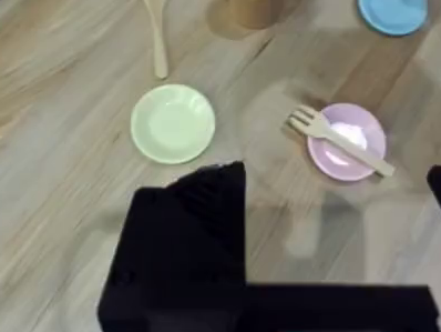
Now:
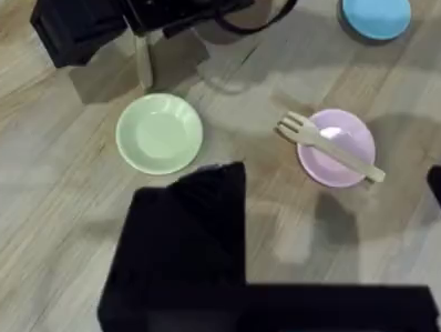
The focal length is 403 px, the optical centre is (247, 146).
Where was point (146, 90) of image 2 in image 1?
[162, 80]
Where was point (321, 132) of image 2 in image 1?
[332, 126]
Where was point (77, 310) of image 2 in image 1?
[89, 291]
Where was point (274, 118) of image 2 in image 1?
[285, 110]
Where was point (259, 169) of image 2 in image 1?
[269, 160]
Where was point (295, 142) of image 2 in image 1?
[305, 135]
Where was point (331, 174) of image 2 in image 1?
[341, 168]
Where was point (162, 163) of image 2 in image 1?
[174, 153]
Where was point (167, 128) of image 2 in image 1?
[180, 118]
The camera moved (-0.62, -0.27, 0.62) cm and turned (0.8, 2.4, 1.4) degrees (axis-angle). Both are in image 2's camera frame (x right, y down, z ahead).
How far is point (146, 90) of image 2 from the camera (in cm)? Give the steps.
Match in image 1: (162, 80)
Lens distortion: small
Corrected for the turn = (162, 80) rotated by (-0.8, -2.4, -1.4) degrees = (143, 87)
Disparity in x = 143 - 146 = -3 px, too small to triangulate
Depth ≈ 39.7 cm
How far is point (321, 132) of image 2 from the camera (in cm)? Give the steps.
Match in image 1: (332, 126)
Lens distortion: small
Corrected for the turn = (332, 126) rotated by (-0.8, -2.4, -1.4) degrees = (314, 130)
Disparity in x = 314 - 321 = -7 px, too small to triangulate
Depth ≈ 40.3 cm
